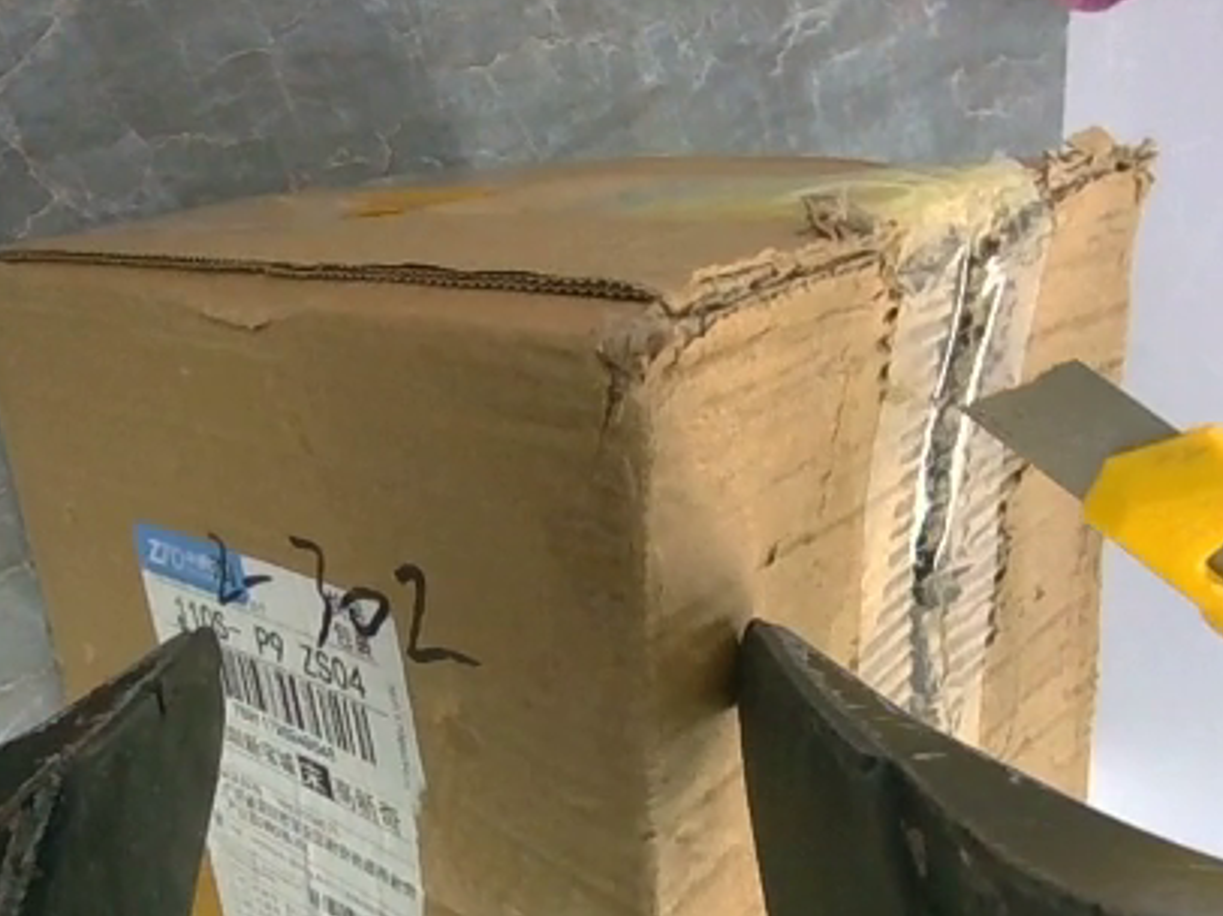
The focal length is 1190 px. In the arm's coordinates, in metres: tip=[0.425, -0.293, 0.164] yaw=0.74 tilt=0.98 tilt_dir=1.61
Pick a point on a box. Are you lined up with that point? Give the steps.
Box: pixel (480, 447)
Spot straight below the gripper: (476, 663)
Error right in the image ≈ -0.003 m
Error up in the image ≈ 0.027 m
Image right, in the arm's axes = (cos(yaw), sin(yaw)) = (cos(0.74), sin(0.74)) = (0.738, 0.674)
Image up, in the arm's axes = (-sin(yaw), cos(yaw)) = (-0.674, 0.738)
Move = error right × image right + error up × image up = -0.003 × (0.738, 0.674) + 0.027 × (-0.674, 0.738) = (-0.020, 0.018) m
Target = tip + move = (0.425, -0.293) + (-0.020, 0.018) = (0.405, -0.275) m
Distance to move = √((-0.020)² + 0.018²) = 0.027 m
Lined up (within 0.02 m)? 0.027 ≥ 0.02, so no
